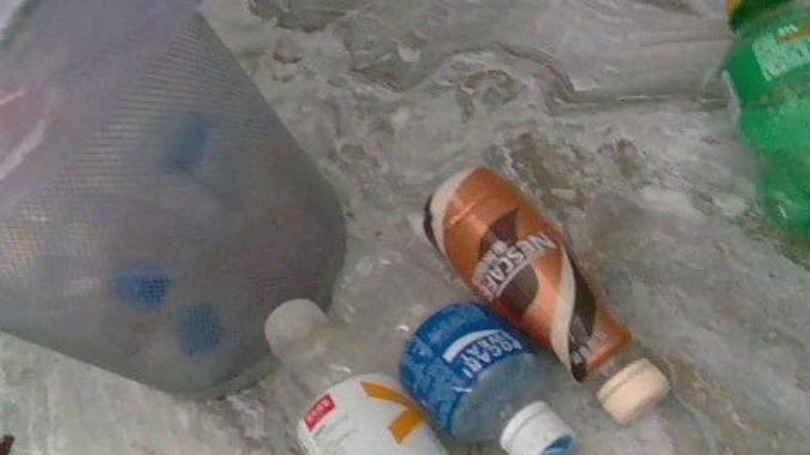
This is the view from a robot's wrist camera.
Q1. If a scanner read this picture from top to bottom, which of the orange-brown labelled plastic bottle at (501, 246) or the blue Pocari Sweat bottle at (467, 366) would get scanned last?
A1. the blue Pocari Sweat bottle

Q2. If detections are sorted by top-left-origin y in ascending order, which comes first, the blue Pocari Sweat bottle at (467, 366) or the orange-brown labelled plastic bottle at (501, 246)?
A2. the orange-brown labelled plastic bottle

